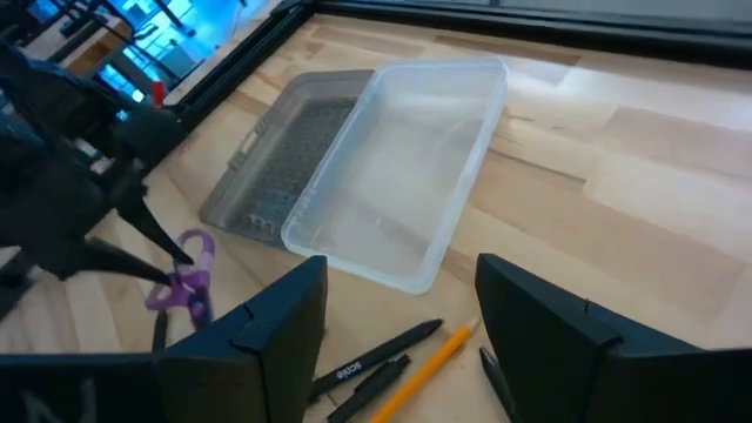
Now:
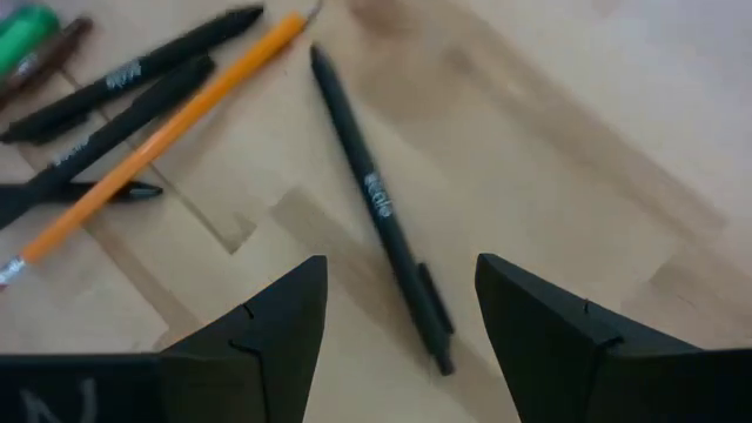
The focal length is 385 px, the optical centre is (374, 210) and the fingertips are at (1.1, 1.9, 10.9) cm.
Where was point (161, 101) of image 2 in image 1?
[375, 389]
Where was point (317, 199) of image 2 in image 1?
out of view
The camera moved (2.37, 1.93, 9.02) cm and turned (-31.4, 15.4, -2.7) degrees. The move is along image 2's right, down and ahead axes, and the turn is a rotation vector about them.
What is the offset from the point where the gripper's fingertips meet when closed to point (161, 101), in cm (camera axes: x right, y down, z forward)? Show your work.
Same point in image 1: (375, 389)
Lens distortion: small
Corrected for the turn = (375, 389) rotated by (31.4, -15.4, 2.7) degrees = (268, 165)
Parallax in x = 268 - 161 = 107 px
Pixels from centre = 268 - 374 = -106 px
Depth = (focal length · move right - pixels from centre · move ahead) / parallax = (385 · 2.37 - (-106) · 9.02) / 107 = (912.45 - (-956.12)) / 107 = 1868.57 / 107 = 17.5 cm
Right of the camera = (x - centre x) · depth / focal length = (161 - 374) · 17.5 / 385 = -9.7 cm
Down from the camera = (y - centre y) · depth / focal length = (101 - 210) · 17.5 / 385 = -5.0 cm
Offset = (right, down, depth) - fingertips = (-9.7, -5.0, 17.5) - (1.1, 1.9, 10.9) = (-10.8, -6.9, 6.6) cm
Between the fingers? no
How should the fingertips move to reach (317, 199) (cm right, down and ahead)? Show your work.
Same point in image 1: out of view, so can't triangulate
Depth by eye ≈ 16.6 cm
Right of the camera = (x - centre x) · depth / focal length = (317 - 374) · 16.6 / 385 = -2.5 cm
Down from the camera = (y - centre y) · depth / focal length = (199 - 210) · 16.6 / 385 = -0.5 cm
Offset = (right, down, depth) - fingertips = (-2.5, -0.5, 16.6) - (1.1, 1.9, 10.9) = (-3.6, -2.4, 5.7) cm
Between the fingers? no
